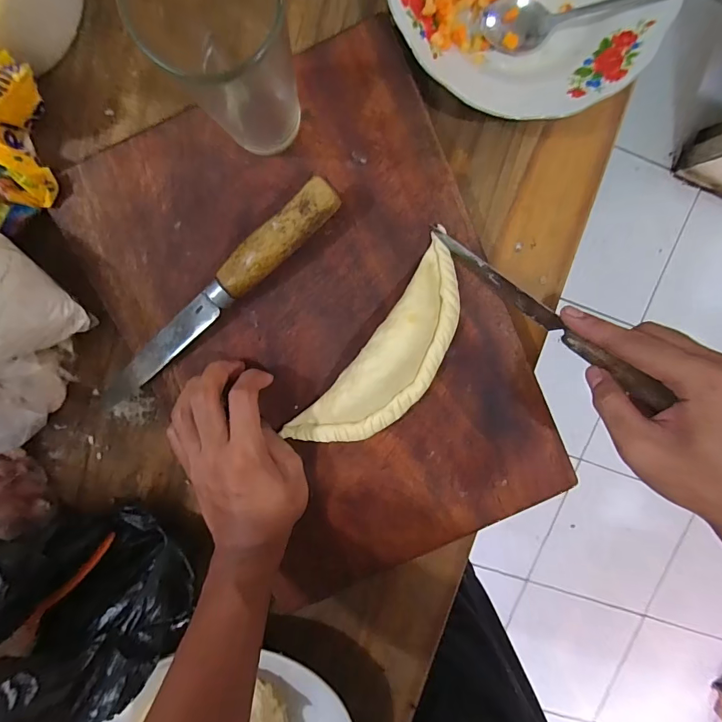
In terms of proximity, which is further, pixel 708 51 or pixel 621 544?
pixel 621 544

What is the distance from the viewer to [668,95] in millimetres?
964

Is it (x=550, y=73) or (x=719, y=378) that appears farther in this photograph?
(x=550, y=73)

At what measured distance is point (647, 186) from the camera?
1.010 m

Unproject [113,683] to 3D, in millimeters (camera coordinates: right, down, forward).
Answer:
(-170, 222, 291)

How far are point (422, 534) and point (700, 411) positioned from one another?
0.229 metres

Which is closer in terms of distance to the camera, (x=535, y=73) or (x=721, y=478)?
(x=721, y=478)

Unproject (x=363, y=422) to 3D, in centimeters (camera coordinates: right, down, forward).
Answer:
(0.2, 4.9, 32.9)

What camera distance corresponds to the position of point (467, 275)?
12.65 inches

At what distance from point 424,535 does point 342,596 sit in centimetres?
9.5

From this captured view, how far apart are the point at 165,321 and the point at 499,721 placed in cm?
54.0

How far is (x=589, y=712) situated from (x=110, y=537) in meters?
1.651

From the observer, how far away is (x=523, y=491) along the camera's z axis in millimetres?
351

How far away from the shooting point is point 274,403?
1.111 ft

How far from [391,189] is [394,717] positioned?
485 millimetres

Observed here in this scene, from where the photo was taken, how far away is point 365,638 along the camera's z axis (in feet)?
1.273

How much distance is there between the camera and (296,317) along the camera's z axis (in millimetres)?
328

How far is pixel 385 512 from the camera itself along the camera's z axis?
14.04 inches

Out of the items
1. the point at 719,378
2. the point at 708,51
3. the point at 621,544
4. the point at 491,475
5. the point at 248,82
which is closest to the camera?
the point at 719,378

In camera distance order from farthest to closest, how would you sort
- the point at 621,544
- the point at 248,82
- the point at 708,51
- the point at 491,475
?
the point at 621,544, the point at 708,51, the point at 491,475, the point at 248,82

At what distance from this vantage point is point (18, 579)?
29.7 cm

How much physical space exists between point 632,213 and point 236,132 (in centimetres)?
109.7

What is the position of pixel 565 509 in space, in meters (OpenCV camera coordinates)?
(0.594, 0.430, 1.177)
